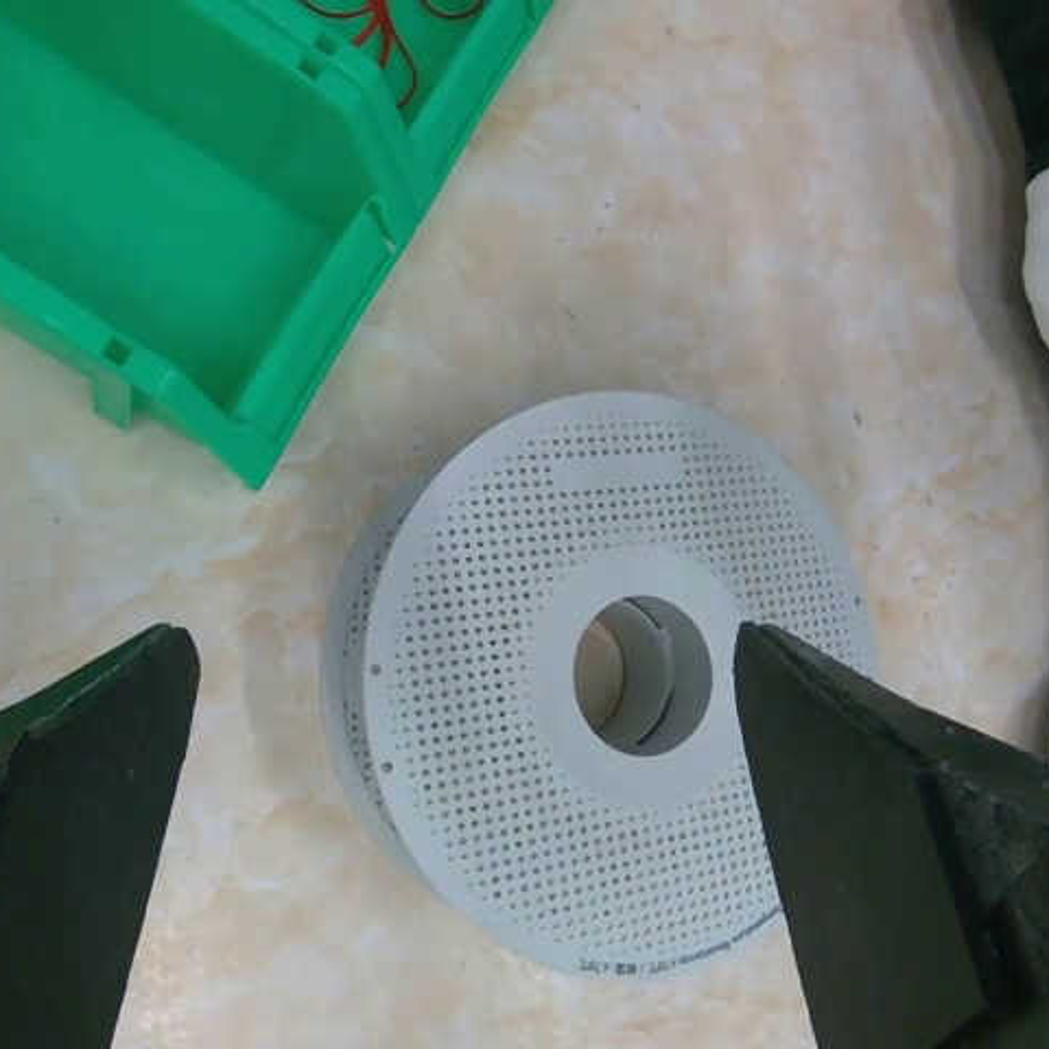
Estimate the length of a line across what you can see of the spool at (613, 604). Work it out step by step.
Actual span ≈ 19.1 cm
Endpoints: (485, 928), (692, 408)
Span in the image = √((692 - 485)² + (928 - 408)²) = 560 px
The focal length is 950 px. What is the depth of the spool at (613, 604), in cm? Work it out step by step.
Distance = focal length · actual span / span in the image = 950 · 19.1 / 560 = 32.4 cm
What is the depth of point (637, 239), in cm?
42.7
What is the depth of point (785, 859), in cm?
12.6
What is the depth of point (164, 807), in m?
0.136
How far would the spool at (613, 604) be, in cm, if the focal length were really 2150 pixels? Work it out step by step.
Distance = focal length · actual span / span in the image = 2150 · 19.1 / 560 = 73.3 cm
